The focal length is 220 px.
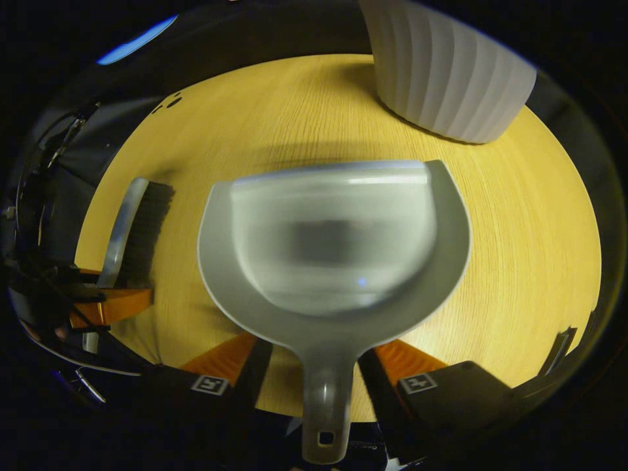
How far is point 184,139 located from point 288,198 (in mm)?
248

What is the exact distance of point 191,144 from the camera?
0.248 m

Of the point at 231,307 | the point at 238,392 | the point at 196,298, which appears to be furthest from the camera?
the point at 196,298

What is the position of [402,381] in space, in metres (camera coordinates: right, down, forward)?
(0.039, 0.071, 0.064)

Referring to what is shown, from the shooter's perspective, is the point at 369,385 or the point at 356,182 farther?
the point at 356,182

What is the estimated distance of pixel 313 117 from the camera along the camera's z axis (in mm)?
222

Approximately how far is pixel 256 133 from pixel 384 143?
0.156m

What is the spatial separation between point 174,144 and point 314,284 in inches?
13.01

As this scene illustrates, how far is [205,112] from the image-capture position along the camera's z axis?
0.870ft

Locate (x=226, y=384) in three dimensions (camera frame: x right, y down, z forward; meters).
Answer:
(-0.038, 0.073, 0.062)

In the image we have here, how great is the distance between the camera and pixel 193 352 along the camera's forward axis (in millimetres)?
166

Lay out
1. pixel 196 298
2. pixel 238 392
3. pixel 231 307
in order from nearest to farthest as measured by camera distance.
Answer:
pixel 238 392 → pixel 231 307 → pixel 196 298

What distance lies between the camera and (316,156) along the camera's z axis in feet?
0.678

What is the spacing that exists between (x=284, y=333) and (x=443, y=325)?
0.438 feet

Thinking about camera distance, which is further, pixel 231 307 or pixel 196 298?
pixel 196 298

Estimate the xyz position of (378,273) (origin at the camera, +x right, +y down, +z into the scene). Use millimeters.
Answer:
(50, 33, 154)

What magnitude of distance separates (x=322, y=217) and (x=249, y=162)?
0.122 m

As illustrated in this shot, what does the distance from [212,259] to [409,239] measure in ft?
0.520

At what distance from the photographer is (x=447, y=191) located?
14.3 centimetres

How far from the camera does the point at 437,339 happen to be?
13.6 centimetres

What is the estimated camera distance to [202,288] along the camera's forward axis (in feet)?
0.610

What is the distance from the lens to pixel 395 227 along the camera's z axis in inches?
6.26

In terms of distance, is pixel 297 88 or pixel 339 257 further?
pixel 297 88
